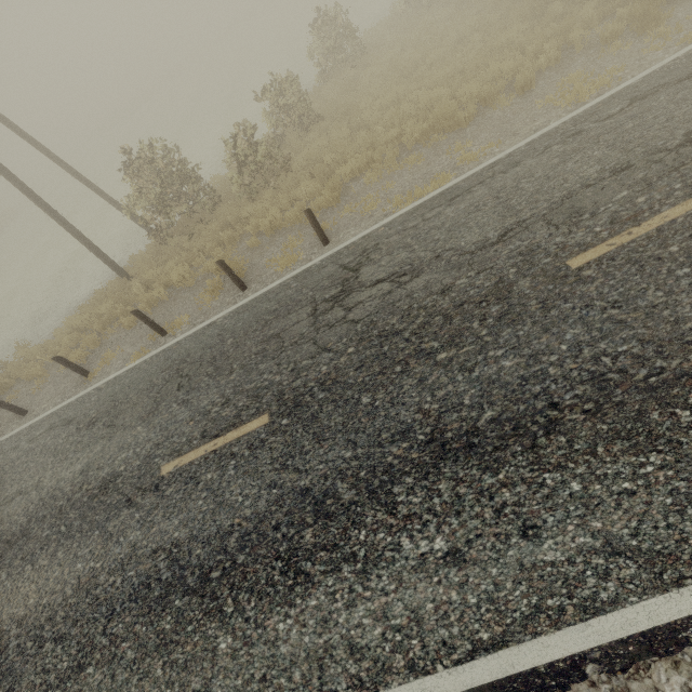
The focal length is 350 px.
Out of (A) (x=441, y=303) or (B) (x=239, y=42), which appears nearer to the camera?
(A) (x=441, y=303)

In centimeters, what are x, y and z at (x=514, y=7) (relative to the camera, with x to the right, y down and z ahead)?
(568, -1146, 1170)

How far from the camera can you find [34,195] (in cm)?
1038

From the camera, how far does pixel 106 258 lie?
12031mm

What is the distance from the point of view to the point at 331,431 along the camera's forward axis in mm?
5117

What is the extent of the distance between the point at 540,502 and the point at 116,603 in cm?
593

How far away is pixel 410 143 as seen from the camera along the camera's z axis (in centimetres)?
951

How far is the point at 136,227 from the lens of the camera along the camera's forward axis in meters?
17.5

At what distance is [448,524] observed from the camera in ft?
12.7

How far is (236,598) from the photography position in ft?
14.3

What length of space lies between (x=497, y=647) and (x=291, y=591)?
2.27 meters

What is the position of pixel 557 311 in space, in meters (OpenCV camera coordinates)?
(2.87, -0.46, 4.70)

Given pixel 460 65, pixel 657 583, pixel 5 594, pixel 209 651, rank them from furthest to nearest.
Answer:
pixel 460 65, pixel 5 594, pixel 209 651, pixel 657 583

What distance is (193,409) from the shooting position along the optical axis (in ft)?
22.0

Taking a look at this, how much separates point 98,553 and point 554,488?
6820mm

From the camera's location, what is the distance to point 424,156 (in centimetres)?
904

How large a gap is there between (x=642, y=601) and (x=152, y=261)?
545 inches

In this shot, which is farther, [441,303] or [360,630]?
[441,303]

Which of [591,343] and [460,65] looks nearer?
[591,343]

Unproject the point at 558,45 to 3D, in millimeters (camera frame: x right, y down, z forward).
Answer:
(5474, -7730, 8914)

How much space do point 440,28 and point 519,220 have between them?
43.9ft

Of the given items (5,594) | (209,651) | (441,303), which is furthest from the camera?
(5,594)
